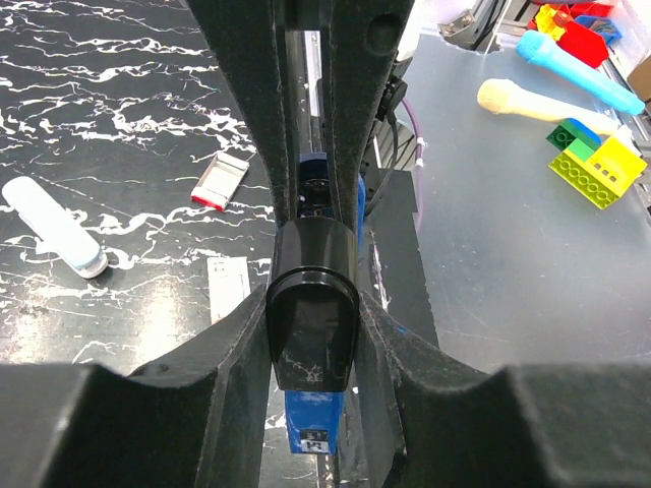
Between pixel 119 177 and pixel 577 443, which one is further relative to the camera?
pixel 119 177

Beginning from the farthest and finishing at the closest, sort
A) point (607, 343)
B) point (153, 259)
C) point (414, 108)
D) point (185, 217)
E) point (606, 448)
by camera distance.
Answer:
point (414, 108) → point (607, 343) → point (185, 217) → point (153, 259) → point (606, 448)

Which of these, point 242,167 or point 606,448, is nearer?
point 606,448

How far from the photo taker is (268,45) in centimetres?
9.0

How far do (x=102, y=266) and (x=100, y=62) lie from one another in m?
0.295

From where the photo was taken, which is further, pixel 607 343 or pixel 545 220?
pixel 545 220

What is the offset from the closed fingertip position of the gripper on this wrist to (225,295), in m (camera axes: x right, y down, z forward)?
(-0.088, 0.028, 0.236)

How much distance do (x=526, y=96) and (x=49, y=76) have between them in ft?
2.124

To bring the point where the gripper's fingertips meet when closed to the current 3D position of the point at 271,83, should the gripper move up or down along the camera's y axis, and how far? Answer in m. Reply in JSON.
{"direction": "up", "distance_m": 0.058}

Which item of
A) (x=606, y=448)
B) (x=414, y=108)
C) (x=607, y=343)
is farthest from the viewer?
(x=414, y=108)

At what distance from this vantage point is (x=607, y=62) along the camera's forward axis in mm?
742

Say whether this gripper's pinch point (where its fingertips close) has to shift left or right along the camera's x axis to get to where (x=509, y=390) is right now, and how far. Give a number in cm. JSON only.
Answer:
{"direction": "right", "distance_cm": 1.8}

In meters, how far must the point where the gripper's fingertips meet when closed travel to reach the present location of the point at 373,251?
0.314

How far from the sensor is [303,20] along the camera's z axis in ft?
0.306

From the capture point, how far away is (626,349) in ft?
1.526

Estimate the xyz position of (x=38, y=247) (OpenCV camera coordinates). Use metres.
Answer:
(-0.273, 0.000, 0.384)

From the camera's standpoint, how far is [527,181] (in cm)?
55.9

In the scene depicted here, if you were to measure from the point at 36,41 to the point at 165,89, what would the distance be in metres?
0.175

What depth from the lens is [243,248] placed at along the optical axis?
1.397 ft

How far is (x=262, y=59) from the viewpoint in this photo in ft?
0.305

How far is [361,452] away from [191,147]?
463 mm

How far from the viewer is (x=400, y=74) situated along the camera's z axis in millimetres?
423

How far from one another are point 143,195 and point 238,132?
0.463ft

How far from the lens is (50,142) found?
1.439ft

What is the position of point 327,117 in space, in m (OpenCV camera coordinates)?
(0.002, -0.035, 0.107)

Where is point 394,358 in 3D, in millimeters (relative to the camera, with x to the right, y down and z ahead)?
(15, 22, 80)

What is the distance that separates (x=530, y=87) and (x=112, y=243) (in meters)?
0.675
